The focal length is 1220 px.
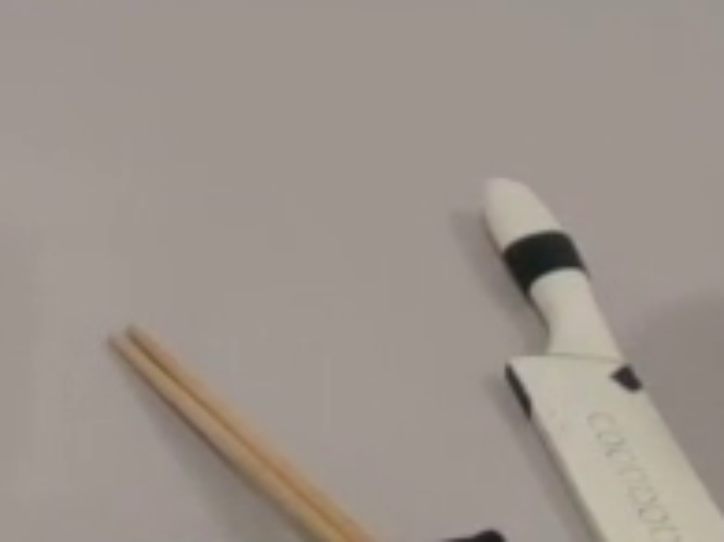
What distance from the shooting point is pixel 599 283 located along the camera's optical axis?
1.678 feet

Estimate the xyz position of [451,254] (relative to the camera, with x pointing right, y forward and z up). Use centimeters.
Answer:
(3.6, 52.7, 0.6)

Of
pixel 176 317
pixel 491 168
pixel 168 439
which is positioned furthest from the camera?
pixel 491 168

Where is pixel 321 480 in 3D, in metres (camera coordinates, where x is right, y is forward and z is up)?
(-0.015, 0.409, -0.071)

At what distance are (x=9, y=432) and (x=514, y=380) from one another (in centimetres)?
18.1

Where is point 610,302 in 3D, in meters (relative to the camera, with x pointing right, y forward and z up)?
(0.099, 0.501, -0.014)

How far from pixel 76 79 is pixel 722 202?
332 millimetres

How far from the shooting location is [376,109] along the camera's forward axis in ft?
2.086

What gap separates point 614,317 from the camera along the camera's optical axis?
491mm

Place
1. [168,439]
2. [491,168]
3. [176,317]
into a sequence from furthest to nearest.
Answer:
[491,168] → [176,317] → [168,439]

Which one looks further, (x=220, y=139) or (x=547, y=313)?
(x=220, y=139)

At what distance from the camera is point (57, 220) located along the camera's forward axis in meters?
0.537

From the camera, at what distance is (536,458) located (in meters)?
0.423

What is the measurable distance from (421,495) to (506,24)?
0.398 m

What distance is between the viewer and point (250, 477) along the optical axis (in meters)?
0.407

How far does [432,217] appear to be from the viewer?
0.550m

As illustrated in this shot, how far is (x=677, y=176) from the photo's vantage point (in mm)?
590

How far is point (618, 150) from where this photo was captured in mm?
609

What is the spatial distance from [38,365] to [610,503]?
0.214m

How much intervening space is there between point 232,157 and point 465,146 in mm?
113

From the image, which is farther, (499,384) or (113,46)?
(113,46)

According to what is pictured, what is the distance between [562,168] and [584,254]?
0.245 feet
